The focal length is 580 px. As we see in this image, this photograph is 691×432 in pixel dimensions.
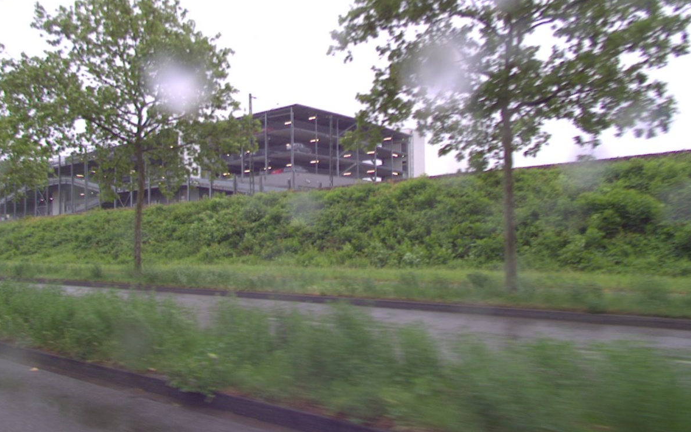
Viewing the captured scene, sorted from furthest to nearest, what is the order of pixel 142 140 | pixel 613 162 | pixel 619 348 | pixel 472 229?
pixel 613 162 → pixel 472 229 → pixel 142 140 → pixel 619 348

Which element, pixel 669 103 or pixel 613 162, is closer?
pixel 669 103

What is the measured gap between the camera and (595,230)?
84.4 ft

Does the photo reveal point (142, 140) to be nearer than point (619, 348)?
No

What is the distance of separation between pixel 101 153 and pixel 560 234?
21.0 metres

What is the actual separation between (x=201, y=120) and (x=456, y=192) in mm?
16761

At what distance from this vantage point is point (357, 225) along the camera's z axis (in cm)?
3541

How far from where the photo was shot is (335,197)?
1557 inches

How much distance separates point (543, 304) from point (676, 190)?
58.2 feet

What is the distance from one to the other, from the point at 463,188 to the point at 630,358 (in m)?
23.9

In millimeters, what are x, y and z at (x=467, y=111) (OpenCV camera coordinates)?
(2849, -2396, 14216)

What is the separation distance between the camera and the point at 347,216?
37.1 m

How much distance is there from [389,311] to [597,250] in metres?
14.7

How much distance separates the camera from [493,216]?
30.9 meters

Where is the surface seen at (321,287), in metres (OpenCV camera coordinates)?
(-0.70, 2.01, 16.75)

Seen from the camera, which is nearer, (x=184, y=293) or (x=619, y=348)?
(x=619, y=348)

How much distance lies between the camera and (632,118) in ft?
42.6

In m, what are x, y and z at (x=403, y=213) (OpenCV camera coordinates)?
(3.27, -0.09, 34.33)

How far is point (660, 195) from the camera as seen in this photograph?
26415 mm

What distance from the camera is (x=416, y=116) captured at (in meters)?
17.7

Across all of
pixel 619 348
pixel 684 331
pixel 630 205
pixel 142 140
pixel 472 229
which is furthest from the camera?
pixel 472 229

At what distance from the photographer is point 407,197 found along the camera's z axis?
35.9 m

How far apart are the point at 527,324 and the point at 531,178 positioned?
22.6m
